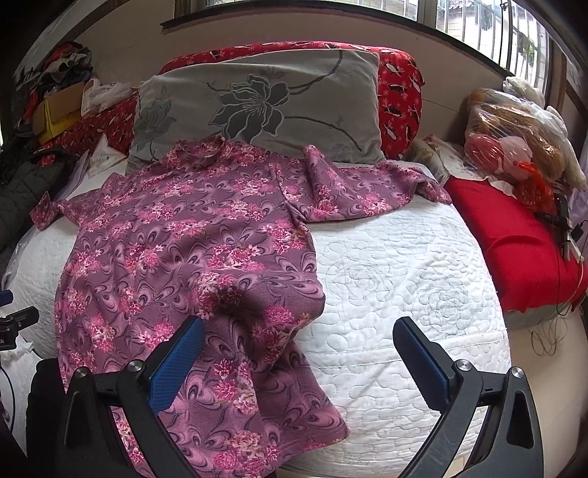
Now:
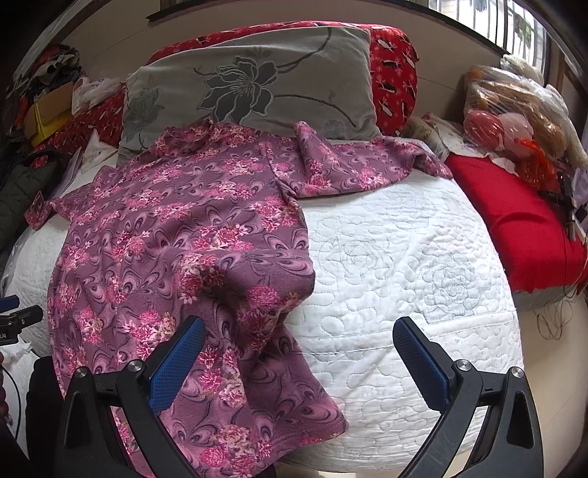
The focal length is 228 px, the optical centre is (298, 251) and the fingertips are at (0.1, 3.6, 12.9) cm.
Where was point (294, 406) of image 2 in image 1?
[302, 414]
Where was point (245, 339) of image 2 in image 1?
[259, 353]
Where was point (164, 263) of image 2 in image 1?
[179, 278]
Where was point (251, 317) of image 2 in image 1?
[267, 334]
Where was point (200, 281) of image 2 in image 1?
[218, 299]
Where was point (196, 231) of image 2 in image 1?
[210, 249]
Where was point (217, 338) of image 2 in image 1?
[232, 351]
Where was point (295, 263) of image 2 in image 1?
[307, 286]
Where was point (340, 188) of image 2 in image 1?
[346, 214]
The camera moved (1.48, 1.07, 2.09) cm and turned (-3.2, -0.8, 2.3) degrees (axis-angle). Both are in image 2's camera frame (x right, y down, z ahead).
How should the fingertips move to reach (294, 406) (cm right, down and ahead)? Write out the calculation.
Match in image 1: (302, 414)
Lens distortion: too large to triangulate
Estimated depth ≈ 16.3 cm
Right of the camera ≈ -0.3 cm
Down from the camera ≈ 13.3 cm
Offset = (right, down, depth) - fingertips = (-0.3, 13.3, 16.3) - (0.1, 3.6, 12.9) = (-0.4, 9.7, 3.4) cm
Would closing now pinch that exact spot? no
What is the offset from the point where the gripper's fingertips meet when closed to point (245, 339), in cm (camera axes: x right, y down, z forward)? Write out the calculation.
Match in image 1: (259, 353)
Lens distortion: small
With the camera's turn undone = (259, 353) rotated by (3.2, 0.8, -2.3) degrees = (267, 339)
Shift in x = 267 - 245 = 22 px
Pixels from centre = 267 - 298 = -31 px
Depth = (focal length × move right - pixels from centre × move ahead) / shift = (228 × 1.48 - (-31) × 2.09) / 22 = (337.44 - (-64.79)) / 22 = 402.23 / 22 = 18.3 cm
Right of the camera ≈ -4.6 cm
Down from the camera ≈ 7.6 cm
Offset = (right, down, depth) - fingertips = (-4.6, 7.6, 18.3) - (0.1, 3.6, 12.9) = (-4.7, 4.0, 5.4) cm
Would closing now pinch that exact spot? no
